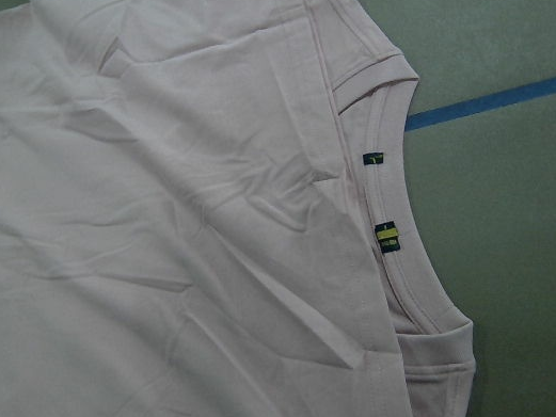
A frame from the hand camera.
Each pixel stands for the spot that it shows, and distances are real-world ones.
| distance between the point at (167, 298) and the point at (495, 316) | 20 cm |
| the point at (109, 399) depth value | 31 cm |
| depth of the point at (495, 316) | 26 cm |
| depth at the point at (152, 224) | 34 cm |
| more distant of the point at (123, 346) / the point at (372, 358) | the point at (123, 346) |
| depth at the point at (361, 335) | 27 cm |
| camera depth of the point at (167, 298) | 32 cm |
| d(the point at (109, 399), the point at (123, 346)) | 3 cm |
